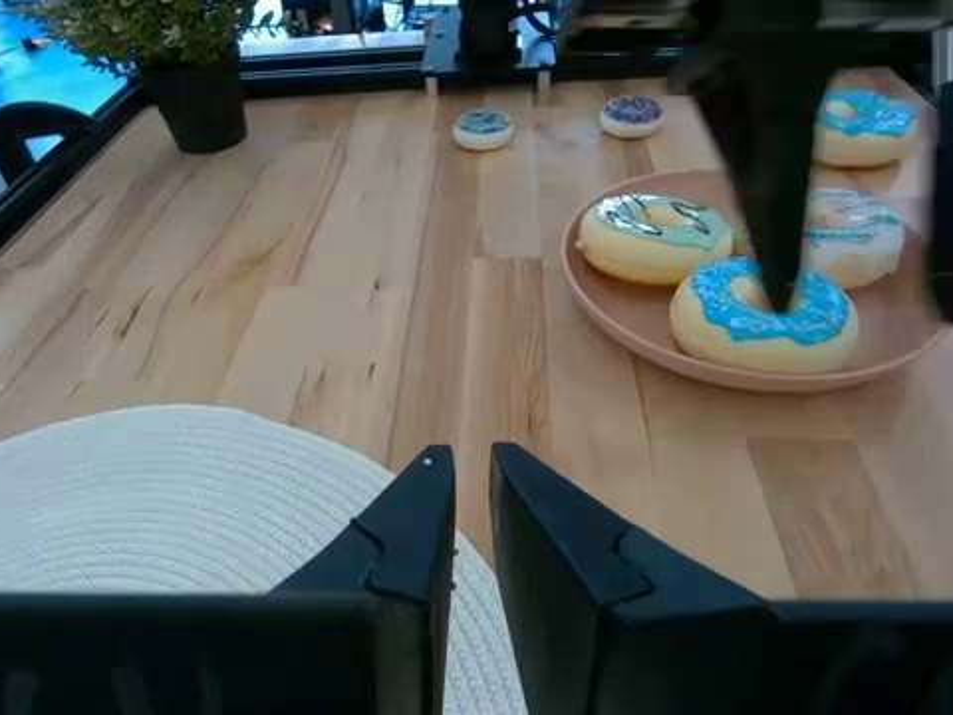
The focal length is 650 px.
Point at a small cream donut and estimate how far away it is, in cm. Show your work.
Position in the image: (648, 237)
Opposite edges: (580, 229), (729, 250)
Span in pixels = sqrt((729 - 580)^2 + (250 - 229)^2) = 150 px
True span ≈ 7.9 cm
Distance = focal length * true span / span in pixels = 650 * 7.9 / 150 = 34.2 cm
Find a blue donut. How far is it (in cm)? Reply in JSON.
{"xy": [813, 324], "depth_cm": 28.5}
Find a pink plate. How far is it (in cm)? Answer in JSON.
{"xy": [626, 306], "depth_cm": 34.9}
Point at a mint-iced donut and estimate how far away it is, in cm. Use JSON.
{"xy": [864, 138], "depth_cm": 42.5}
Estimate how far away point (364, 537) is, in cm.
7.1
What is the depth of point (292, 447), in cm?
30.9
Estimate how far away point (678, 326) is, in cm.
31.0
